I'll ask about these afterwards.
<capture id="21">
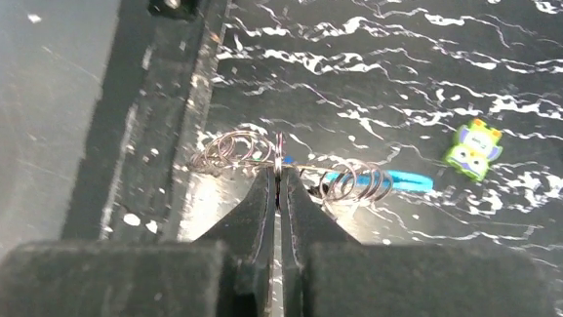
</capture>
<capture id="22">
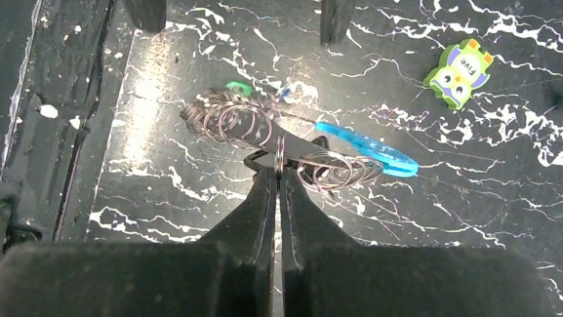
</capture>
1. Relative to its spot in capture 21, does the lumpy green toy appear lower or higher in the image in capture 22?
higher
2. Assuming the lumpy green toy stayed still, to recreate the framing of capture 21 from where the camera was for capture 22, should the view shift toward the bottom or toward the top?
toward the top
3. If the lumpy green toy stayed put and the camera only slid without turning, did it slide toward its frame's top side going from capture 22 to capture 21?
yes
